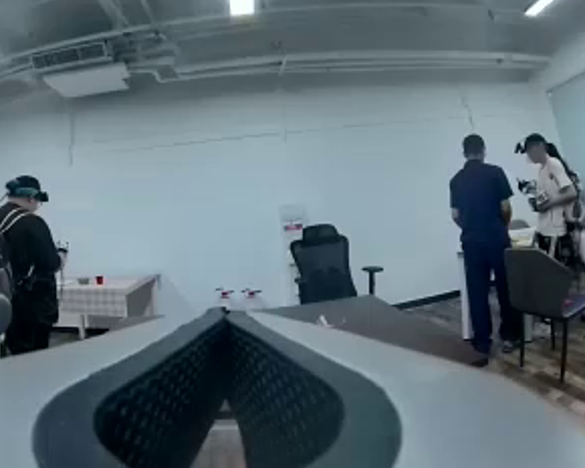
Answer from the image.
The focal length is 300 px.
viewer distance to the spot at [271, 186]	3.5 m
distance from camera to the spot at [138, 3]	2.4 m
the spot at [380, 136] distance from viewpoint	3.7 m
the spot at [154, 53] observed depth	2.7 m
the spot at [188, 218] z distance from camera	3.4 m
